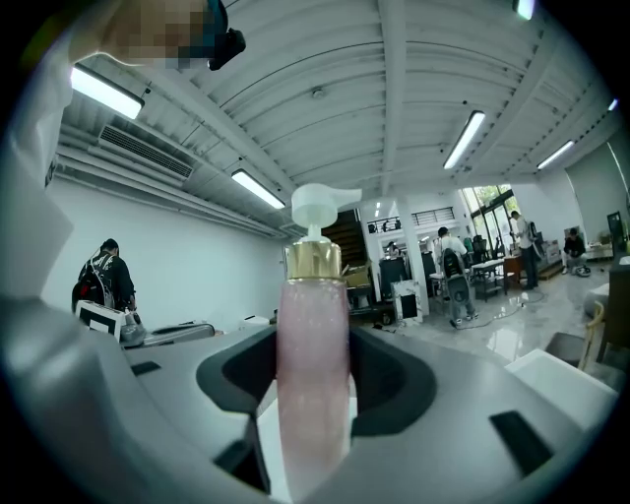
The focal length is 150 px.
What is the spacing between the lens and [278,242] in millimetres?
4832

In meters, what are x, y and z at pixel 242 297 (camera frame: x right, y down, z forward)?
(-1.688, 1.009, 3.016)

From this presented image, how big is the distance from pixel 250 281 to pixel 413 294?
138.97 inches

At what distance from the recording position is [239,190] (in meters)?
2.438

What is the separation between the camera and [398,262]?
3.172 metres

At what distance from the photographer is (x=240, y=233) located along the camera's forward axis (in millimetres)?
3296

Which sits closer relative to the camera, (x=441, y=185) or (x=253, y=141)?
(x=253, y=141)

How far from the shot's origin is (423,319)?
245.6 cm

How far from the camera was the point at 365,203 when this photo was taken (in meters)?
3.270

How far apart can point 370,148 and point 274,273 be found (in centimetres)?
392.3

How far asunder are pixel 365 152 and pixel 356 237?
279.0 cm

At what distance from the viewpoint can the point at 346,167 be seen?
2.351 metres

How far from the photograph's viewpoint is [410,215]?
116.53 inches

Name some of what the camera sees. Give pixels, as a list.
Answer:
- bottle (315, 365)

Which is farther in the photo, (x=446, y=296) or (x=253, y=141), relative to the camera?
(x=446, y=296)

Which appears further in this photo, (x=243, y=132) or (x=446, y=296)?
(x=446, y=296)

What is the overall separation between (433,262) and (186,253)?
5033 mm

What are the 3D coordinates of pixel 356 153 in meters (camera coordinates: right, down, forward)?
(0.601, -1.556, 2.014)
